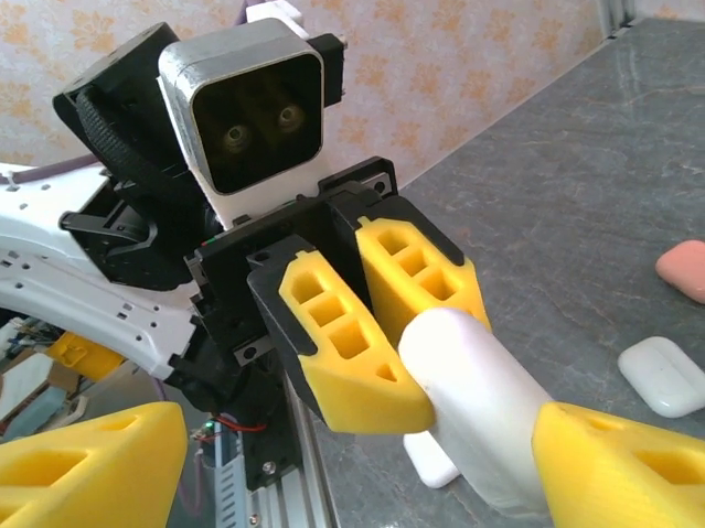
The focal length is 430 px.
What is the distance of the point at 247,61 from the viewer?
116 millimetres

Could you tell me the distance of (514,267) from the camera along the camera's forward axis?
0.477 meters

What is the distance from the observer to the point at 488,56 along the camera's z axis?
70.5cm

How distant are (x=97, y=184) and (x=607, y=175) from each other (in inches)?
20.03

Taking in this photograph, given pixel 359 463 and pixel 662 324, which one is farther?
pixel 359 463

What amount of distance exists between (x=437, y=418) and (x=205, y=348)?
1.237ft

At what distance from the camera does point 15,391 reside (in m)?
0.828

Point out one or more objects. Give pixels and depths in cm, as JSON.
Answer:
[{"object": "pink case", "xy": [685, 269], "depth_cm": 35.6}]

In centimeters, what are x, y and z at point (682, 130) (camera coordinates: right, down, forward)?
(37.1, -15.0, 47.5)

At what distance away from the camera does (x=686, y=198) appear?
0.418 meters

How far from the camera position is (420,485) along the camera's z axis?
378 millimetres

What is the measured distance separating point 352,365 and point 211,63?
90mm

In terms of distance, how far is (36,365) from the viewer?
85.7 cm

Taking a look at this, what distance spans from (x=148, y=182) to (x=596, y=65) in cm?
68.0

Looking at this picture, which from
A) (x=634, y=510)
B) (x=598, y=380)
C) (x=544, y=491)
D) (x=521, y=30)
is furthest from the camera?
(x=521, y=30)

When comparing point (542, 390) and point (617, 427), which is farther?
point (542, 390)

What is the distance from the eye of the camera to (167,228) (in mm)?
250

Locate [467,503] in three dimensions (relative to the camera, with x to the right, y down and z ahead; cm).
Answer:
(9.4, 19.5, 35.0)
